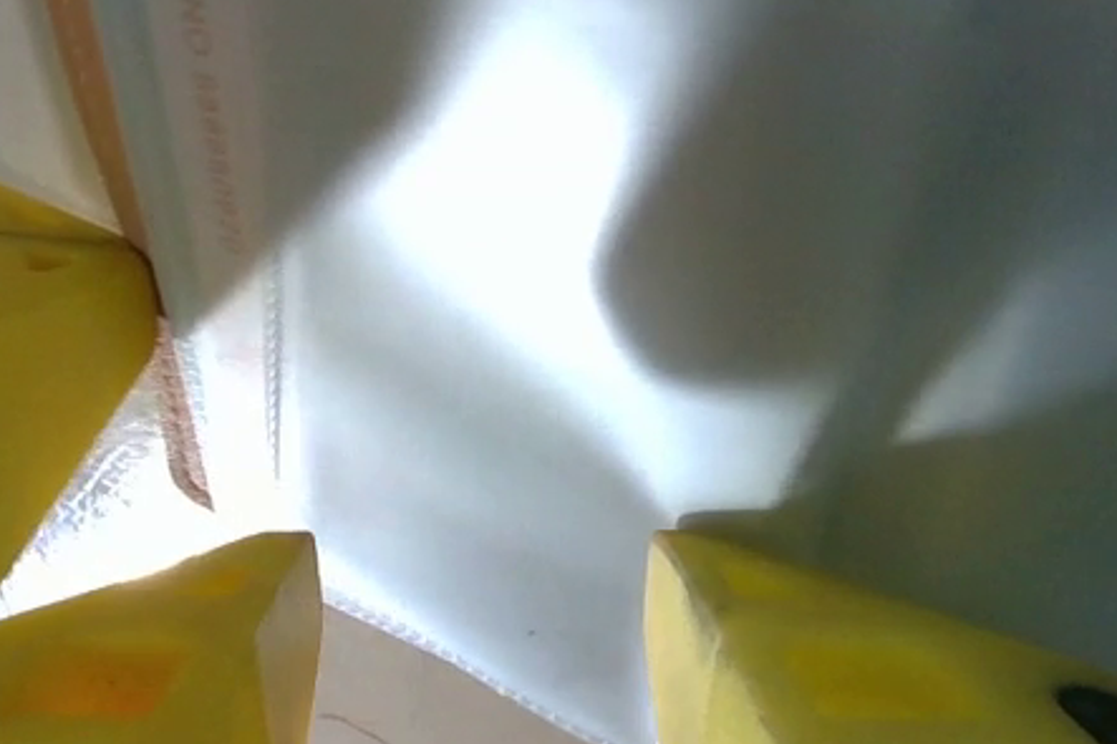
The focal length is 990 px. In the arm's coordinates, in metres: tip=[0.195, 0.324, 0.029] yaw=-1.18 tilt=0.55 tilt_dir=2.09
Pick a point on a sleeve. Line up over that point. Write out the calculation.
Sleeve: pixel (528, 228)
Going straight down, the gripper lands at: (557, 485)
Gap right in the image ≈ -0.004 m
Gap up in the image ≈ 0.031 m
Image right, in the arm's axes = (cos(yaw), sin(yaw)) = (cos(-1.18), sin(-1.18)) = (0.381, -0.925)
Image up, in the arm's axes = (-sin(yaw), cos(yaw)) = (0.925, 0.381)
Move = gap right × image right + gap up × image up = -0.004 × (0.381, -0.925) + 0.031 × (0.925, 0.381) = (0.027, 0.016) m
Target = tip + move = (0.195, 0.324) + (0.027, 0.016) = (0.222, 0.340) m
Length of the move = √(0.027² + 0.016²) = 0.031 m
Lined up to begin with (within 0.02 m)? 0.031 ≥ 0.02, so no
